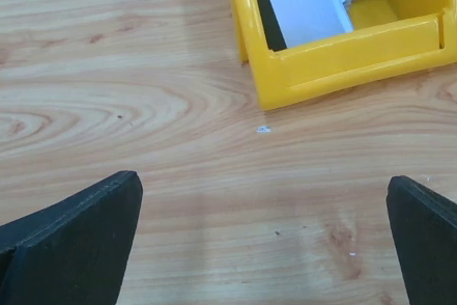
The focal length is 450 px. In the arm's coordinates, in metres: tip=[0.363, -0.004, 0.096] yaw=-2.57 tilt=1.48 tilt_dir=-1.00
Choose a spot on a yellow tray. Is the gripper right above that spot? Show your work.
Yellow tray: pixel (356, 55)
Spot straight below the gripper: (270, 261)
Offset right in the picture ≈ 0.047 m
Offset up in the picture ≈ 0.096 m
Picture right, in the arm's axes = (cos(yaw), sin(yaw)) = (cos(-2.57), sin(-2.57)) = (-0.841, -0.541)
Picture up, in the arm's axes = (-sin(yaw), cos(yaw)) = (0.541, -0.841)
Move = offset right * picture right + offset up * picture up = 0.047 * (-0.841, -0.541) + 0.096 * (0.541, -0.841) = (0.012, -0.106) m
Target = tip + move = (0.363, -0.004) + (0.012, -0.106) = (0.375, -0.110) m
Length of the move = sqrt(0.012^2 + (-0.106)^2) = 0.107 m
Lined up (within 0.02 m)? 0.107 >= 0.02, so no
